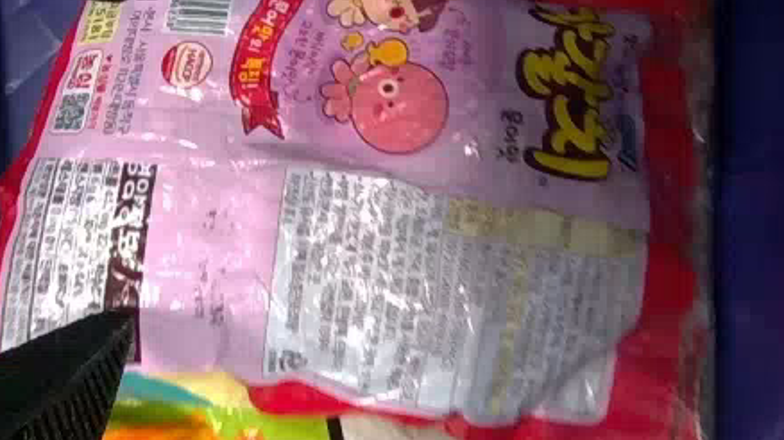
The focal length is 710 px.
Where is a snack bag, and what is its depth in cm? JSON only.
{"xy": [392, 263], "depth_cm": 19.3}
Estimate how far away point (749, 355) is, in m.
0.205
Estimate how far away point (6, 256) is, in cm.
19.4
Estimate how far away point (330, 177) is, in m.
0.196
